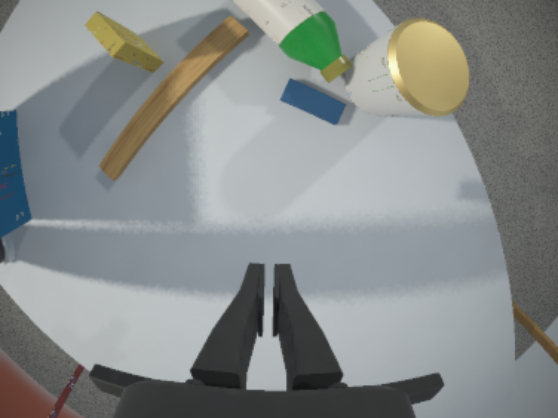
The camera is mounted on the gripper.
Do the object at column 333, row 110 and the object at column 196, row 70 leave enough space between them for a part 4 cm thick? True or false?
True.

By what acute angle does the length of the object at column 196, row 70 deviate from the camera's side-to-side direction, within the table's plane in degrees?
43°.

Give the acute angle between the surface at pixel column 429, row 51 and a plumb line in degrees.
90°.

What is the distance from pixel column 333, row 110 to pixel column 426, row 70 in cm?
11 cm.

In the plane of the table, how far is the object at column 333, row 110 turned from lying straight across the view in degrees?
23°.

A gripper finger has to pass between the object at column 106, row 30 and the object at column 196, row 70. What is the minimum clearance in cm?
2 cm.

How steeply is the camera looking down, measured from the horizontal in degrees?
71°.

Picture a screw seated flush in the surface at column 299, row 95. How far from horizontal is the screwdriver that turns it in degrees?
89°.

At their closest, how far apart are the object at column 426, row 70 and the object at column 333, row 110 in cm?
1 cm.

